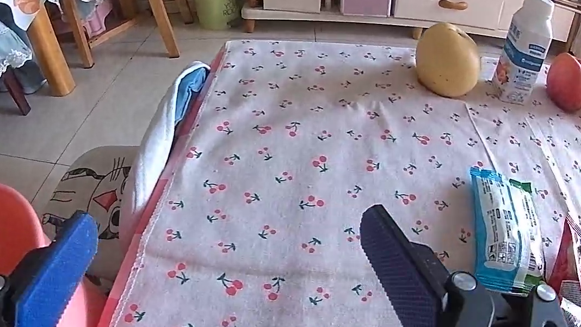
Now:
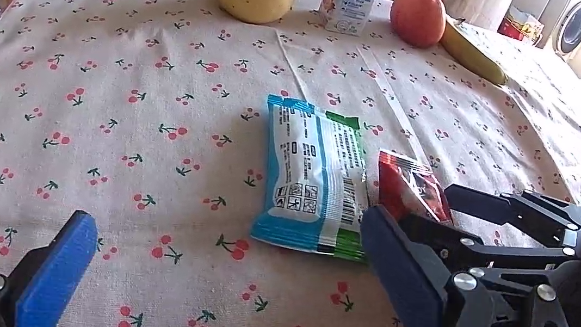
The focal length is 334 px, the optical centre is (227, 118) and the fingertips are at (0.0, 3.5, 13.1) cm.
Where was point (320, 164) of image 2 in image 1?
[515, 226]
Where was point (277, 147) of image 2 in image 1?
[484, 212]
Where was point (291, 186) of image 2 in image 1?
[499, 244]
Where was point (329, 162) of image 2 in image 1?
[520, 224]
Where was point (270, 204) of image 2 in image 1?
[484, 258]
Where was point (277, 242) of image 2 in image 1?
[489, 287]
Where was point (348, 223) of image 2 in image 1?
[532, 270]
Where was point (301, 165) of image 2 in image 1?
[504, 227]
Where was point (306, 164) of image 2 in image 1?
[507, 226]
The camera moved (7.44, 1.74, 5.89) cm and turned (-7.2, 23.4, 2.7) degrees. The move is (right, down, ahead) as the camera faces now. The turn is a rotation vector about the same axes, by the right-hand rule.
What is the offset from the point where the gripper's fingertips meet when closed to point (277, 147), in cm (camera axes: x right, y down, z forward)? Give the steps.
Match in image 1: (484, 212)
Lens distortion: too large to triangulate
Depth ≈ 20.3 cm
Right of the camera = (x - centre x) · depth / focal length = (277 - 227) · 20.3 / 334 = 3.0 cm
Down from the camera = (y - centre y) · depth / focal length = (147 - 118) · 20.3 / 334 = 1.8 cm
Offset = (right, down, depth) - fingertips = (3.0, 1.8, 20.3) - (0.0, 3.5, 13.1) = (3.0, -1.7, 7.2) cm
Is that point where the fingertips would close? no
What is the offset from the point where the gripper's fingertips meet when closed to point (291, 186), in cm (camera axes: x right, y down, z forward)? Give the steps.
Match in image 1: (499, 244)
Lens distortion: too large to triangulate
Depth ≈ 17.5 cm
Right of the camera = (x - centre x) · depth / focal length = (291 - 227) · 17.5 / 334 = 3.4 cm
Down from the camera = (y - centre y) · depth / focal length = (186 - 118) · 17.5 / 334 = 3.6 cm
Offset = (right, down, depth) - fingertips = (3.4, 3.6, 17.5) - (0.0, 3.5, 13.1) = (3.4, 0.1, 4.4) cm
Is that point where the fingertips would close? no
